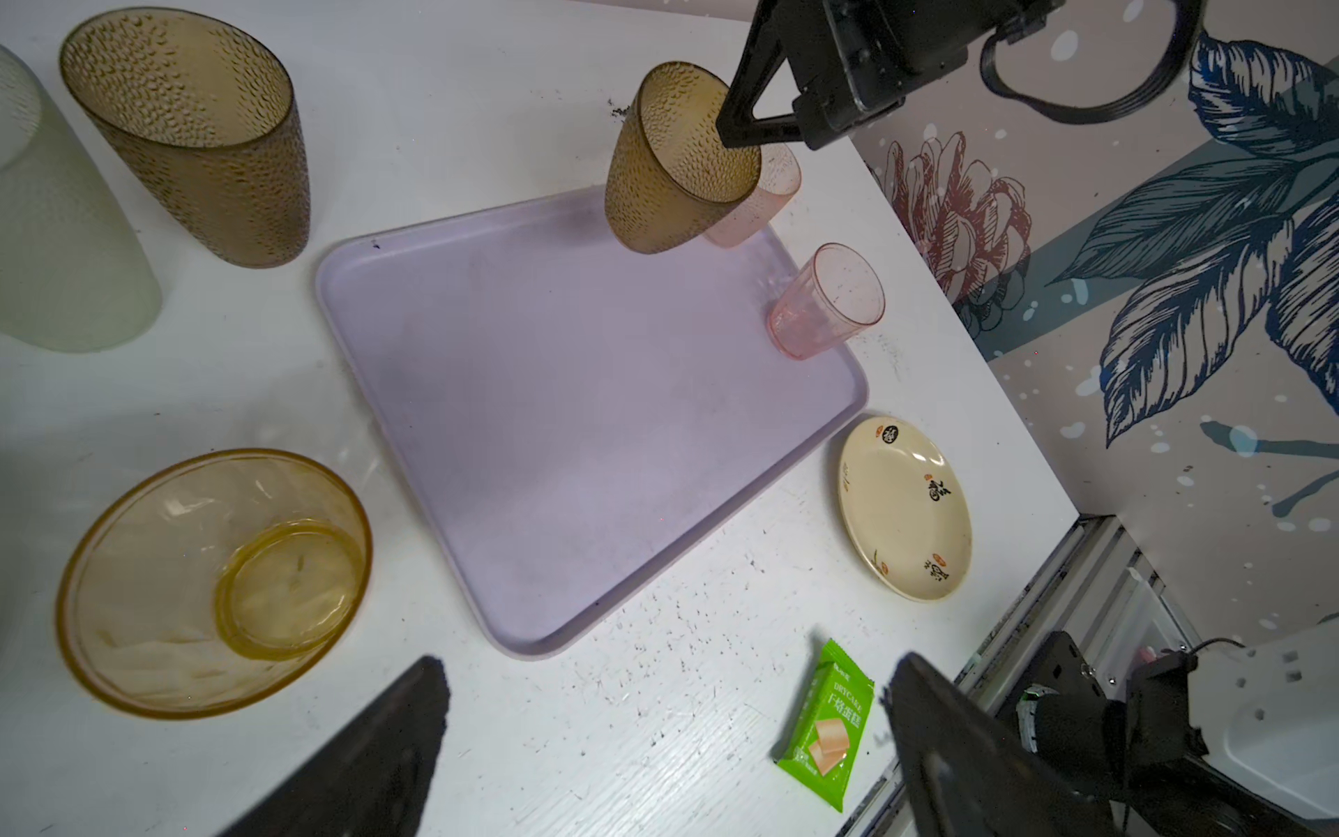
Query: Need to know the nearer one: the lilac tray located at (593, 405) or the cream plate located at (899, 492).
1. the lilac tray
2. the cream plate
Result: 1. the lilac tray
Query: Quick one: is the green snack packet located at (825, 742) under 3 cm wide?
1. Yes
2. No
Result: 2. No
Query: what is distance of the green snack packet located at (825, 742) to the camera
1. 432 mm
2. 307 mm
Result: 2. 307 mm
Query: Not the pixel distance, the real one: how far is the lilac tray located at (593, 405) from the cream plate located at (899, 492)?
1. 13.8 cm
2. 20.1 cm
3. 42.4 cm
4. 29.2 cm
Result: 4. 29.2 cm
